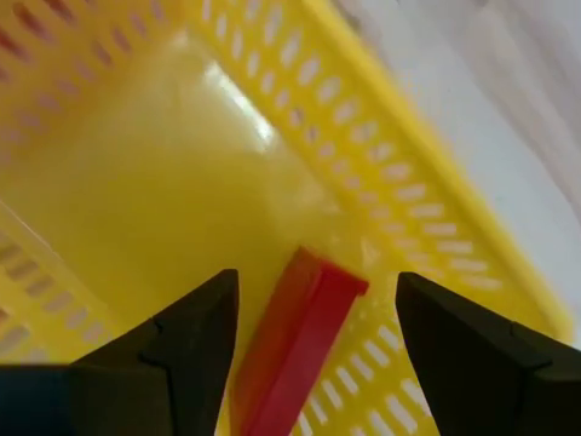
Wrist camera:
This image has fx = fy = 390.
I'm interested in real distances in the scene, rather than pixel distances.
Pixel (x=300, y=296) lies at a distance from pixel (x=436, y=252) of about 1.7 in.
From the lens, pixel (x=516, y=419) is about 2.4 in away.
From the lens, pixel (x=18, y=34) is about 3.5 in away.
